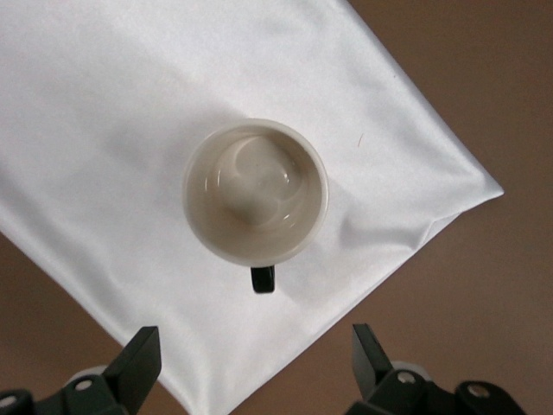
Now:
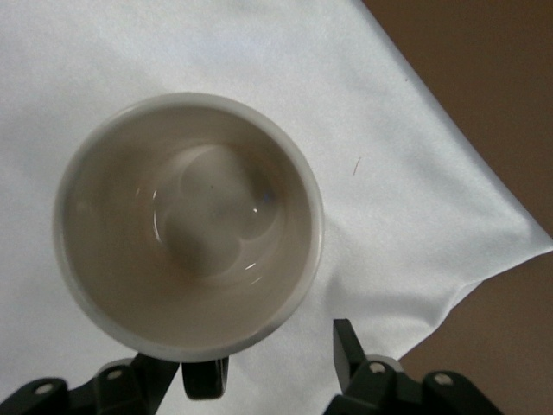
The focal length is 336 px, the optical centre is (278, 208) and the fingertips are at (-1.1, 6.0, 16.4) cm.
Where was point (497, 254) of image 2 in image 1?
[459, 199]
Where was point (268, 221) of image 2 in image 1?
[296, 187]
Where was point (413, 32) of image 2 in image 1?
[400, 37]
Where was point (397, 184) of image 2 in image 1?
[389, 152]
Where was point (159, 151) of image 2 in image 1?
[223, 145]
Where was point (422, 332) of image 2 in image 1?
[407, 254]
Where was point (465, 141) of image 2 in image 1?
[439, 118]
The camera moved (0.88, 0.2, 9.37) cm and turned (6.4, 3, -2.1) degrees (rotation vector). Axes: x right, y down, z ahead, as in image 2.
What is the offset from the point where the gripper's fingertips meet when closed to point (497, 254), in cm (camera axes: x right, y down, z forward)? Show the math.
Match in image 1: (459, 199)
Lens distortion: small
Without the rotation = (459, 199) rotated by (-6.4, -3, 2.1) degrees = (437, 243)
Shift in x = 437 - 497 = -60 px
Pixels from centre = 437 - 278 = 159 px
Depth = (focal length * move right - pixels from centre * move ahead) / shift = (336 * 0.88 - 159 * 9.37) / (-60) = (295.68 - 1489.83) / (-60) = -1194.15 / (-60) = 19.9 cm
Right of the camera ≈ 13.2 cm
Down from the camera ≈ 2.7 cm
From the fingertips = (right, down, depth) - fingertips = (13.2, 2.7, 19.9) - (-1.1, 6.0, 16.4) = (14.3, -3.3, 3.5) cm
Would closing now pinch that exact spot? no
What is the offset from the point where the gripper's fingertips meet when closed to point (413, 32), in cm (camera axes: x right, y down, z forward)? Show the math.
Match in image 1: (400, 37)
Lens distortion: small
Without the rotation = (400, 37) rotated by (-6.4, -3, 2.1) degrees = (380, 88)
Shift in y = 88 - 32 = 56 px
Pixels from centre = 88 - 208 = -120 px
Depth = (focal length * move down - pixels from centre * move ahead) / shift = (336 * 0.2 - (-120) * 9.37) / 56 = (67.2 - (-1124.4)) / 56 = 1191.6 / 56 = 21.3 cm
Right of the camera ≈ 8.6 cm
Down from the camera ≈ -11.4 cm
From the fingertips = (right, down, depth) - fingertips = (8.6, -11.4, 21.3) - (-1.1, 6.0, 16.4) = (9.7, -17.4, 4.9) cm
Would closing now pinch that exact spot? no
